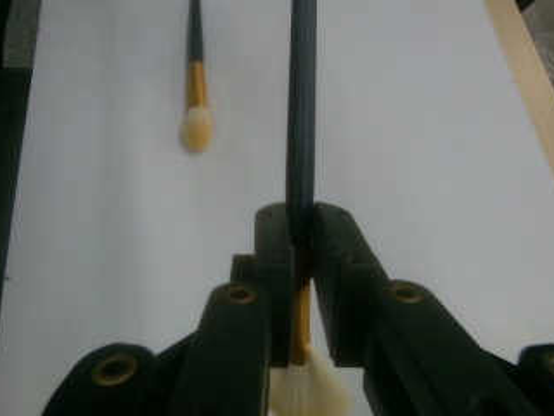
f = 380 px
Pixel <217, 201> is how far from the camera? Measure in centimeters.
29.1
Check which of the dark-handled brush at <300, 113> and pixel <509, 84> is farther from the camera.
pixel <509, 84>
Pick the nearer of pixel <447, 42> and pixel <73, 177>.
pixel <73, 177>
